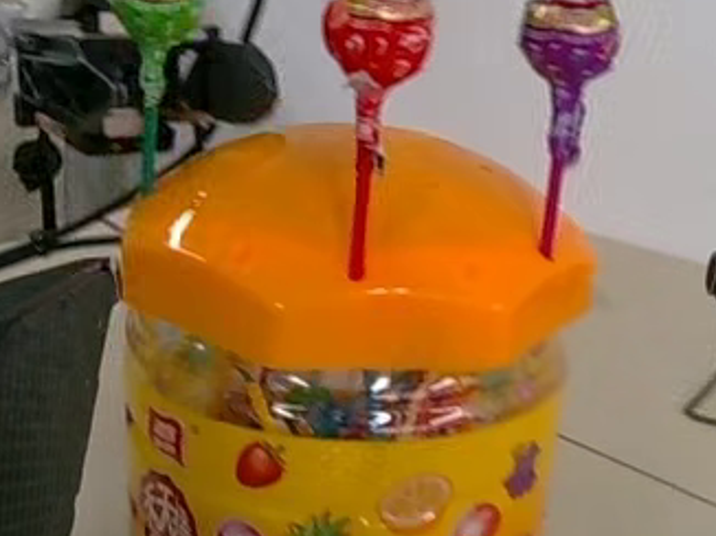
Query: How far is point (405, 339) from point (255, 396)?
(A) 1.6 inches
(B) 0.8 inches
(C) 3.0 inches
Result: (A) 1.6 inches
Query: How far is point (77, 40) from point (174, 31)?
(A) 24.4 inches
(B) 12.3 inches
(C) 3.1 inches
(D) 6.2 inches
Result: (C) 3.1 inches
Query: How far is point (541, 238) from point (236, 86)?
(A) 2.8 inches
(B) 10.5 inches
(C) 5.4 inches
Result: (C) 5.4 inches
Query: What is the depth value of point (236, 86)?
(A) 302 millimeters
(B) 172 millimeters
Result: (A) 302 millimeters
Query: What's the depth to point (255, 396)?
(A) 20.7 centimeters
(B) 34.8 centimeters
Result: (A) 20.7 centimeters
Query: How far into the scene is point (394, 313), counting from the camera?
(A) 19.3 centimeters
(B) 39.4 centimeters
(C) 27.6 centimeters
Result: (A) 19.3 centimeters
